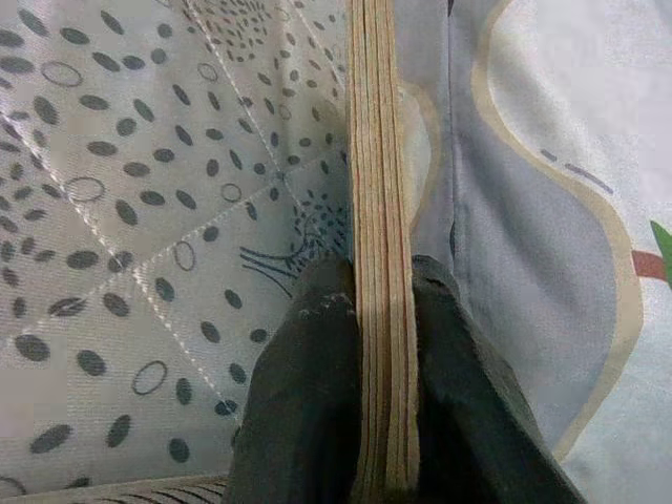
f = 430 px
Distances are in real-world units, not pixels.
<question>Please compute the straight-line distance between point 467,63 and point 309,373. Use a full sentence.</question>
<answer>Point 309,373 lies at a distance from point 467,63 of about 23.0 cm.</answer>
<question>How much distance separates the camera from point 385,290? Use a full sentence.</question>
<answer>In camera coordinates, point 385,290 has a depth of 6.9 cm.</answer>
<question>I'm trying to figure out if point 159,21 or point 309,373 is closer to the camera. Which? Use a full sentence.</question>
<answer>For point 159,21 versus point 309,373, closer to the camera is point 309,373.</answer>
<question>checking depth order, point 551,373 or point 426,156 nearer the camera? Use a full sentence.</question>
<answer>Of point 426,156 and point 551,373, the one nearer the lens is point 551,373.</answer>
<question>Could you estimate how far point 467,63 is from the camera? Use a full sentence.</question>
<answer>The camera's distance to point 467,63 comes out to 23.8 cm.</answer>
<question>From point 551,373, how far is point 385,290? Use a full sentence.</question>
<answer>The distance from point 551,373 to point 385,290 is 13.4 cm.</answer>
<question>From the camera's point of view, is point 71,308 more than 20 cm away? Reply YES or NO.</question>
<answer>NO</answer>
<question>Point 426,156 to point 71,308, how far? Use a full sentence.</question>
<answer>The 3D distance between point 426,156 and point 71,308 comes to 18.9 cm.</answer>
